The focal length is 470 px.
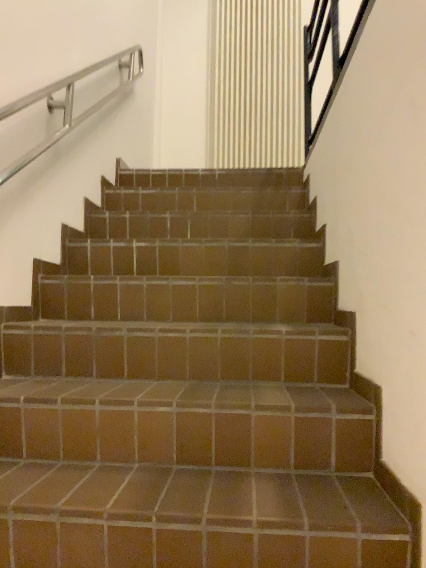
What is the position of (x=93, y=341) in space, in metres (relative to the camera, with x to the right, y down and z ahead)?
(-0.40, 0.21, 1.58)

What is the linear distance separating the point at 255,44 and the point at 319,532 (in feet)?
13.3

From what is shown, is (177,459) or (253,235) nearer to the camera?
(177,459)

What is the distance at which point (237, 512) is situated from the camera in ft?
3.30

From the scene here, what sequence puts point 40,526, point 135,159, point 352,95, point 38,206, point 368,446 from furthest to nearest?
point 135,159 > point 38,206 > point 352,95 > point 368,446 > point 40,526

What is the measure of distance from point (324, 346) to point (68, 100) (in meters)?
1.53

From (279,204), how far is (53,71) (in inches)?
47.8

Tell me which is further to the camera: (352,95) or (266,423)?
(352,95)

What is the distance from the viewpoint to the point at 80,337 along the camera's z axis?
159 centimetres

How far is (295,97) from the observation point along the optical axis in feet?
13.0

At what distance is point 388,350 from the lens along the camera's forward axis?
1.17m

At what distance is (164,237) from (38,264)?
57cm

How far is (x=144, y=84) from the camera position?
11.9ft

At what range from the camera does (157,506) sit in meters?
1.03

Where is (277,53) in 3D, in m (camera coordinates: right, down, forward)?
(0.56, -1.91, 4.05)

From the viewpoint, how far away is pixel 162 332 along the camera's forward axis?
156 centimetres

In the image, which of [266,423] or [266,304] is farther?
[266,304]

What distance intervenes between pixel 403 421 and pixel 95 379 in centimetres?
92

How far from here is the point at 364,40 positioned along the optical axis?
1.51 m

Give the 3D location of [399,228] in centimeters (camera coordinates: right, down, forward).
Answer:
(41, -11, 104)

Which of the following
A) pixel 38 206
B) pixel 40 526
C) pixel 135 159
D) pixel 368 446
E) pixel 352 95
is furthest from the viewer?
pixel 135 159

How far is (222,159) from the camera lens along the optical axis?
407 cm

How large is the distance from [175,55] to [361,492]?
13.3ft
